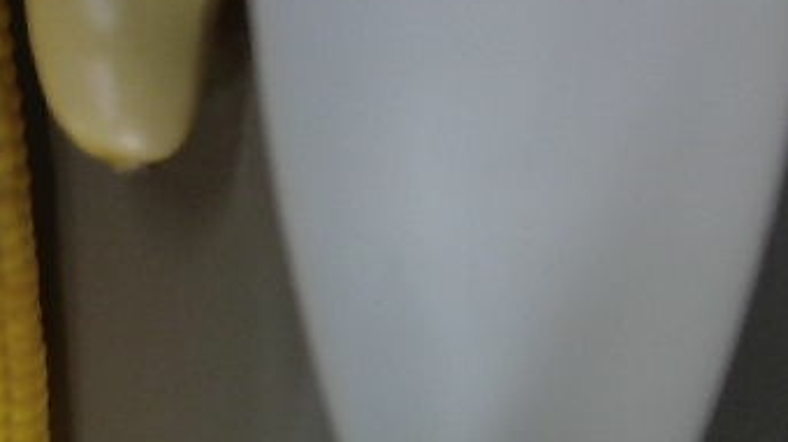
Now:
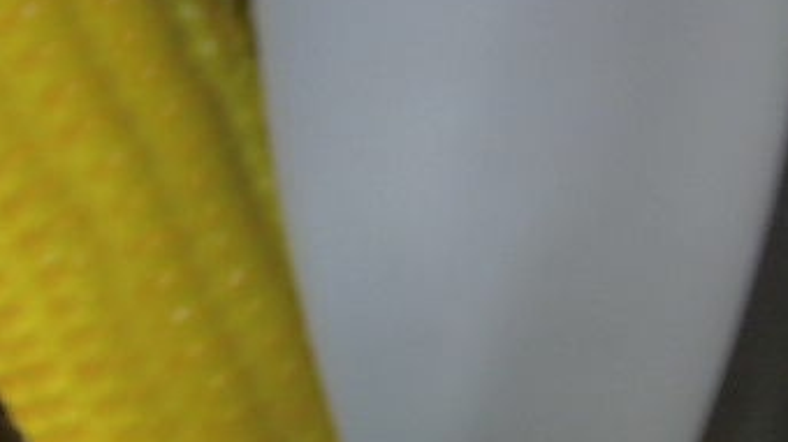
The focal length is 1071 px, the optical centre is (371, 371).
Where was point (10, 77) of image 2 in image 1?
out of view
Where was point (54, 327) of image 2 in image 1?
out of view
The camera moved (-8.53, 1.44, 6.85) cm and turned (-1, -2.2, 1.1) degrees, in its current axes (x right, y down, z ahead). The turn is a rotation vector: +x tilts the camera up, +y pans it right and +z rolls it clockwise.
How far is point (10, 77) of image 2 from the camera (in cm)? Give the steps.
Match in image 1: out of view, so can't triangulate
Depth by eye ≈ 9.5 cm
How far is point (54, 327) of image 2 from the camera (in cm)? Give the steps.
Match in image 1: out of view, so can't triangulate
Depth by eye ≈ 10.0 cm
